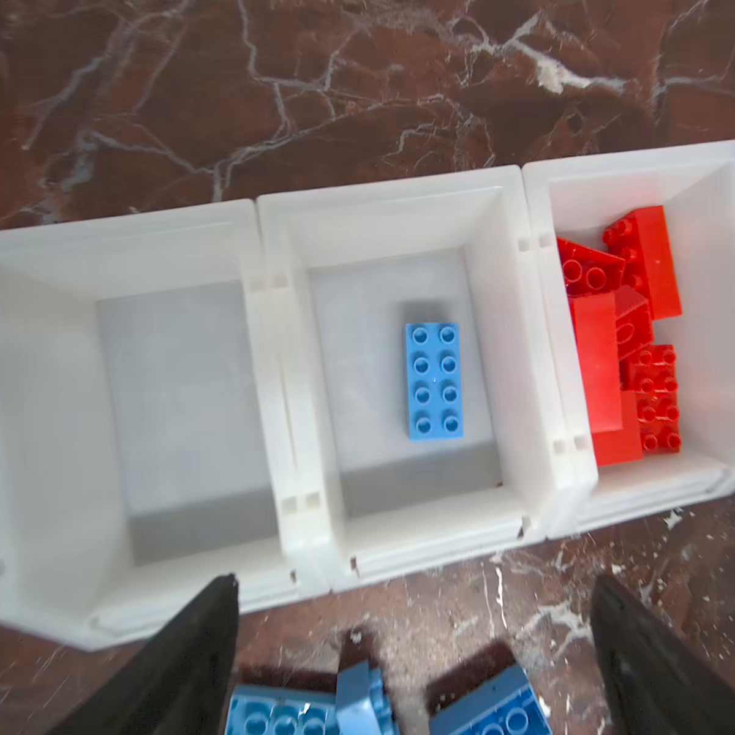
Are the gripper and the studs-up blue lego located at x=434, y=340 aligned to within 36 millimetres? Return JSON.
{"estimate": true}
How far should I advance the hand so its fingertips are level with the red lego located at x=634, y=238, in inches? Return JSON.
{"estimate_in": 7.6}
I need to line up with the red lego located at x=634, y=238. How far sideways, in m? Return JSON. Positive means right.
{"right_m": 0.138}
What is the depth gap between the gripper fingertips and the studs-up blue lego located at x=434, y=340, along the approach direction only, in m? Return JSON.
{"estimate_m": 0.159}
